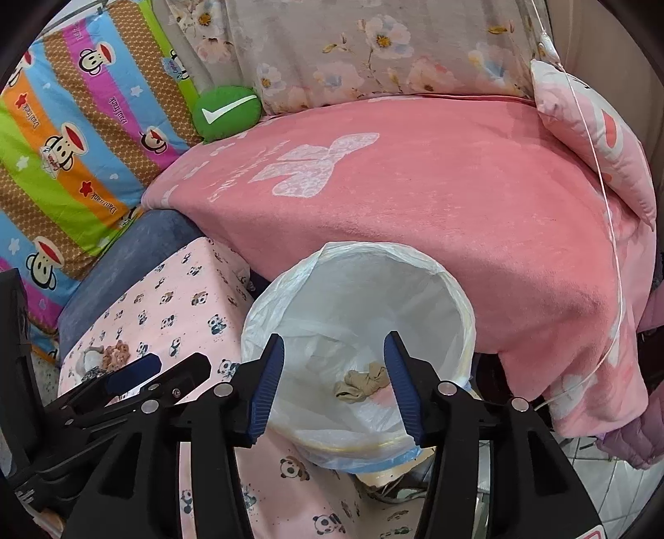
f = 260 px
From this vantage point, how far off is the pink panda-print table @ (174, 299)? A rough figure will do. Somewhere near 15 inches.
closer one? the crumpled beige cloth @ (363, 384) / the spot at (306, 130) the crumpled beige cloth @ (363, 384)
Length of the straight line joining the white bag liner @ (436, 290) and the pink panda-print table @ (174, 299)? A rough figure will do. I'd say 16 inches.
